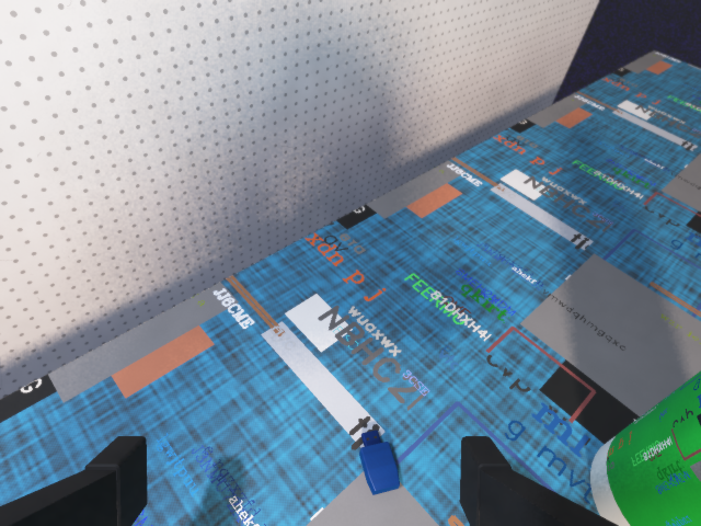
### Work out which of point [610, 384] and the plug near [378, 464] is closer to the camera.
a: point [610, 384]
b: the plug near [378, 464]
b

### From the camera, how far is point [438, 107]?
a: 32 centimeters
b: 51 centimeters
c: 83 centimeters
b

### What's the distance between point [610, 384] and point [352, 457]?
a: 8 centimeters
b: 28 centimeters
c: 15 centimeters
c

